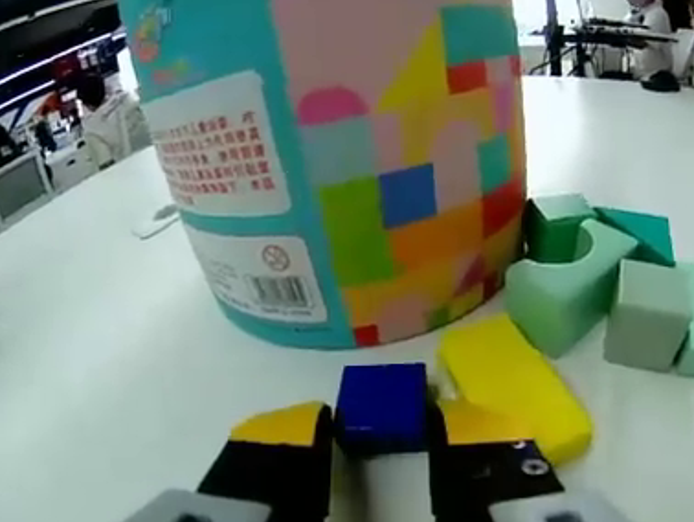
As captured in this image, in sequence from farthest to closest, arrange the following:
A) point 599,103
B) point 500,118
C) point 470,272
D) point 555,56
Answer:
point 555,56 → point 599,103 → point 470,272 → point 500,118

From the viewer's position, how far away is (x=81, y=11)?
11.919ft

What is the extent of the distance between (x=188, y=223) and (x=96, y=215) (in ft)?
1.29

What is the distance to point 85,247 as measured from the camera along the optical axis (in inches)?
13.87

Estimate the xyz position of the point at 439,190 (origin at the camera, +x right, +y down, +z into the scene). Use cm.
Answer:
(3.2, -2.4, 12.9)

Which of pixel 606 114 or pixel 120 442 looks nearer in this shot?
pixel 120 442

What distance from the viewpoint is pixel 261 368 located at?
0.16 m

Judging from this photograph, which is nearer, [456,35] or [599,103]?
[456,35]

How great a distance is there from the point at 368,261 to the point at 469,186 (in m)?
0.05

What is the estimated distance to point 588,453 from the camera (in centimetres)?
9.5

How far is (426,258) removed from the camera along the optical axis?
14.1 cm

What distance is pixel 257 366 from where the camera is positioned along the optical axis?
166mm

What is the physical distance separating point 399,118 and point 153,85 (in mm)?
92

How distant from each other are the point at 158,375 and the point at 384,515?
0.419 ft

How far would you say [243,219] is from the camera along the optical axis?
0.444 ft

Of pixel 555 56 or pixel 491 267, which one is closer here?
pixel 491 267

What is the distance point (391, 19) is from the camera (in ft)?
0.32

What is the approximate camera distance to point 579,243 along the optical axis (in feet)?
0.51

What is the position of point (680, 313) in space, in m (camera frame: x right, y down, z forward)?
(0.111, 0.020, 0.093)

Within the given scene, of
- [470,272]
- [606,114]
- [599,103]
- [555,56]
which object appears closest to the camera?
[470,272]

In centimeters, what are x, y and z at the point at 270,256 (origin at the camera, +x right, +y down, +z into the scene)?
(-2.8, -0.2, 14.1)

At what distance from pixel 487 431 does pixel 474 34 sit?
12.2cm
